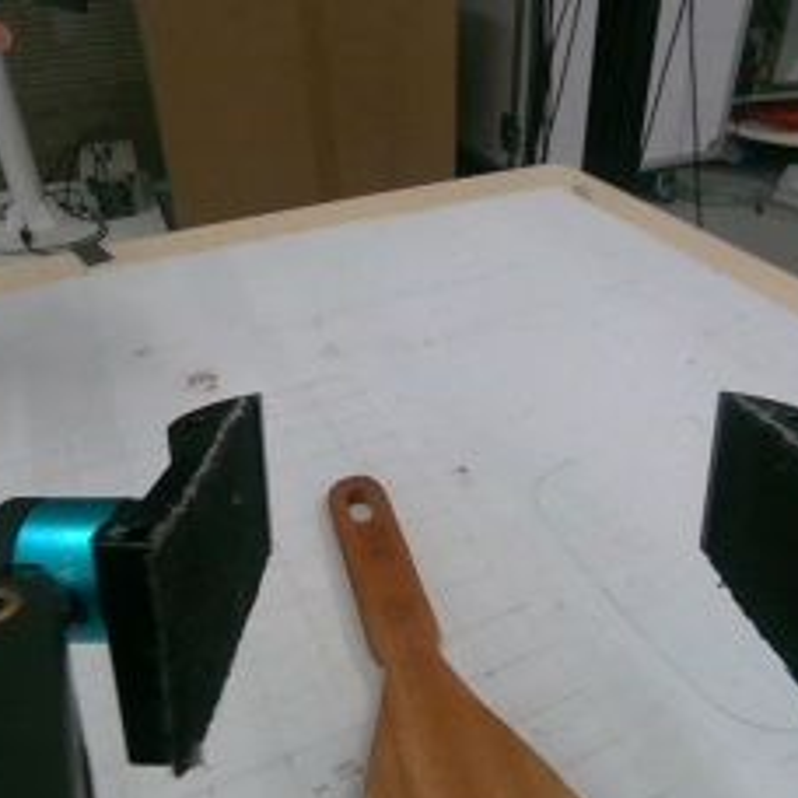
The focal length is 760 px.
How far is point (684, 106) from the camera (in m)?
2.232
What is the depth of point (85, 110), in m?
2.369
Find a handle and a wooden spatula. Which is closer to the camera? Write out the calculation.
Handle: pixel (397, 614), depth ≈ 26.6 cm
Wooden spatula: pixel (463, 782), depth ≈ 21.5 cm
Depths: 21.5 < 26.6
Answer: wooden spatula
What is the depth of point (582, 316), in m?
0.456
